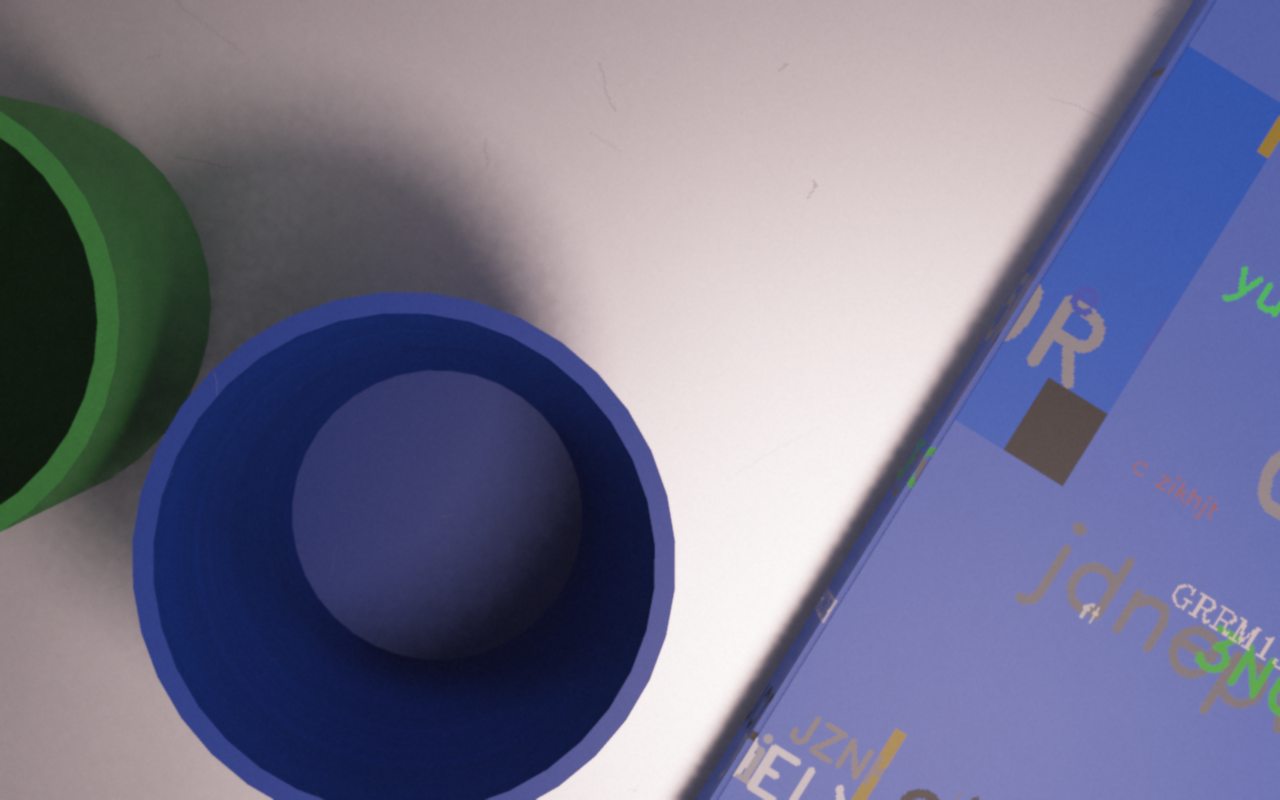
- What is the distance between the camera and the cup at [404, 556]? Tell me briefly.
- That's 572 mm.
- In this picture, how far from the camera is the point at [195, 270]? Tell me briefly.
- The point at [195, 270] sits about 558 mm away.
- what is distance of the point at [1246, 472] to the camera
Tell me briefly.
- The depth is 555 mm.
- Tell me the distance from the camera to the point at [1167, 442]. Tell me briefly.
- About 555 mm from the camera.
